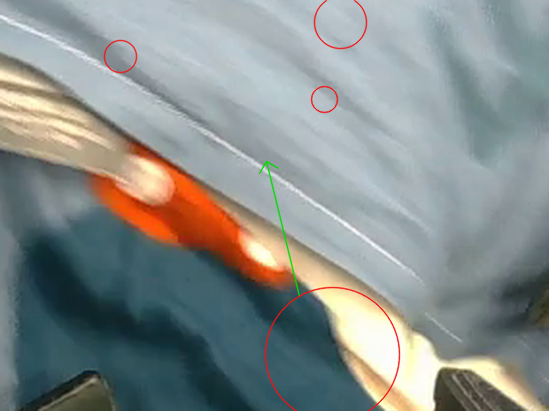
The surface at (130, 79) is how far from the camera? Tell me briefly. The depth at the surface at (130, 79) is 15.4 cm.
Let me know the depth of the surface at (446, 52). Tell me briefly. The surface at (446, 52) sits 19.0 cm from the camera.
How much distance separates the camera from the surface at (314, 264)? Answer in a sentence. The range from the camera to the surface at (314, 264) is 17.1 cm.
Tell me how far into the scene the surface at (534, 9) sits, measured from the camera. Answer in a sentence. The camera is separated from the surface at (534, 9) by 20.7 cm.
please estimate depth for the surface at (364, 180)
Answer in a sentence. Measured from the camera, the surface at (364, 180) is 17.1 cm away.
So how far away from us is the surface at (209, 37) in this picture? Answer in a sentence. The camera is separated from the surface at (209, 37) by 16.1 cm.
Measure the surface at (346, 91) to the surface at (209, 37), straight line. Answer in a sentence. The surface at (346, 91) and the surface at (209, 37) sit about 3.3 cm from each other.
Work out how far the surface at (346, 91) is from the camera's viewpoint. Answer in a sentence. Looking through the camera, the surface at (346, 91) is about 17.3 cm away.
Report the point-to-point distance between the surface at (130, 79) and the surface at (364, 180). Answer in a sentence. The direct distance between the surface at (130, 79) and the surface at (364, 180) works out to 5.5 cm.
